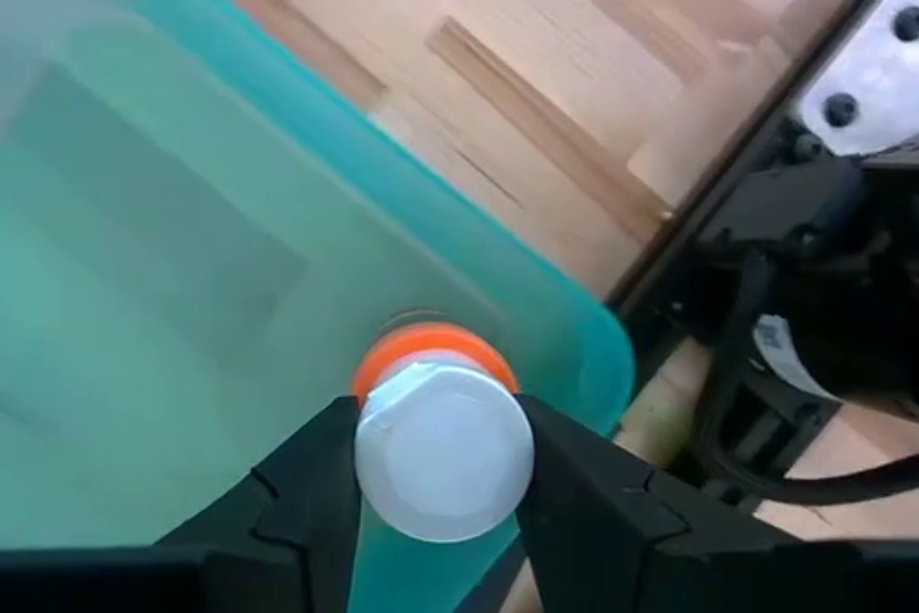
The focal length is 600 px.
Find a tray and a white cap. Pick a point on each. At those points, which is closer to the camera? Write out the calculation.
Tray: pixel (85, 311), depth ≈ 18.7 cm
White cap: pixel (443, 460), depth ≈ 8.9 cm
Comparison: 8.9 < 18.7
Closer to the camera: white cap
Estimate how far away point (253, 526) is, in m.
0.06
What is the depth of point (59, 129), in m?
0.18
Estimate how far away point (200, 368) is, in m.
0.19
